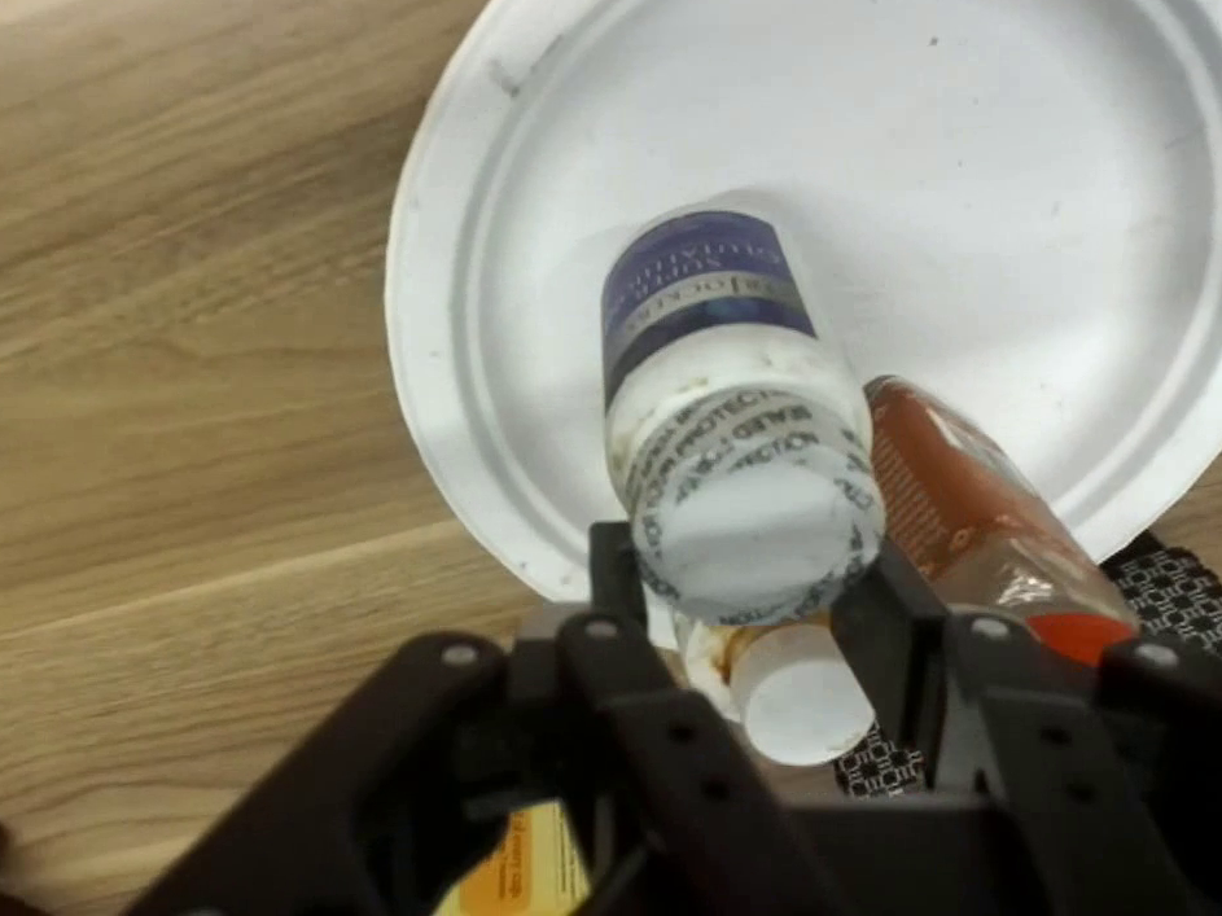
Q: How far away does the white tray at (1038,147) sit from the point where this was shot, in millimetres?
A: 223 millimetres
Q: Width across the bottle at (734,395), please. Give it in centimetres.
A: 4.5 centimetres
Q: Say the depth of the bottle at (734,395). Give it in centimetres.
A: 15.8 centimetres
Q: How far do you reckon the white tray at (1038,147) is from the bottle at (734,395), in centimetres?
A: 12.3 centimetres
